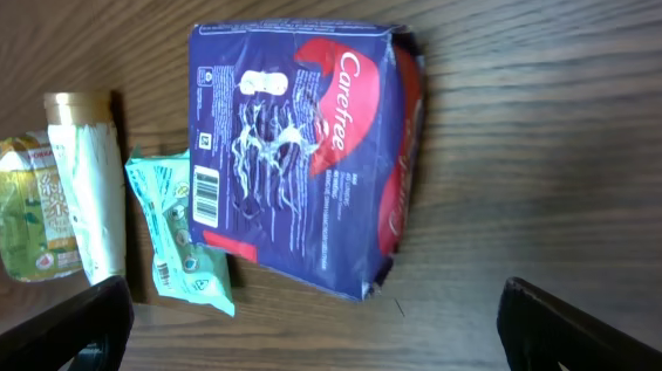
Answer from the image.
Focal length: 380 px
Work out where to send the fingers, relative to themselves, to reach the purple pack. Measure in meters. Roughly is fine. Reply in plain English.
The TCP reaches the purple pack after a tool-frame translation of 0.01 meters left, 0.00 meters up and 0.09 meters forward.
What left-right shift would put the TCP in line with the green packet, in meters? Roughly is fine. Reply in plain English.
The left/right displacement of the green packet relative to the tool tip is 0.26 meters left.
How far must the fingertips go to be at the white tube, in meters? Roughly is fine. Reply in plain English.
From the end effector fingertips to the white tube it is 0.27 meters.
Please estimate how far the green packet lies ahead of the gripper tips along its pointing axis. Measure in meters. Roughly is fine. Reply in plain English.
In the pointing direction, the distance still to close between the jaws and the green packet is 0.22 meters.
